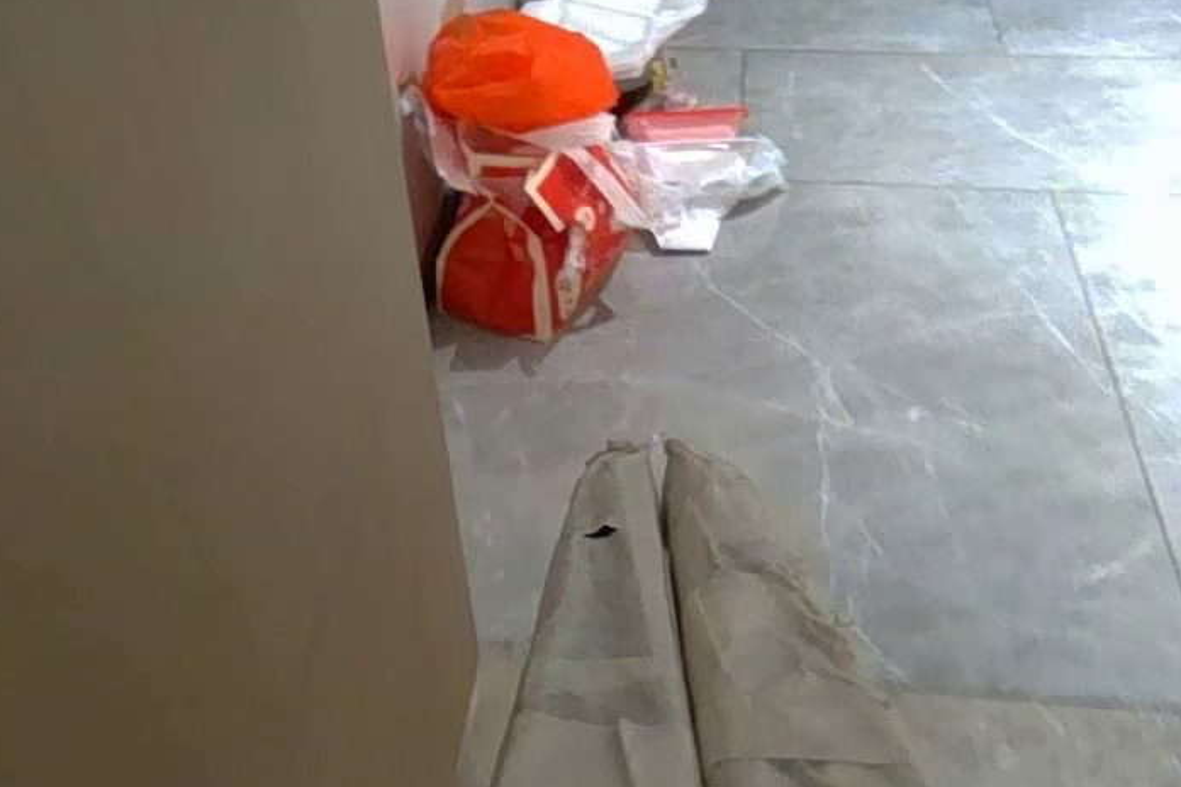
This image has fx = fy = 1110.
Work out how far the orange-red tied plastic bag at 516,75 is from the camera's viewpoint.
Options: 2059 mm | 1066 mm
1066 mm
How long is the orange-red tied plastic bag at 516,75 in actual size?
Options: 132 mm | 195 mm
195 mm
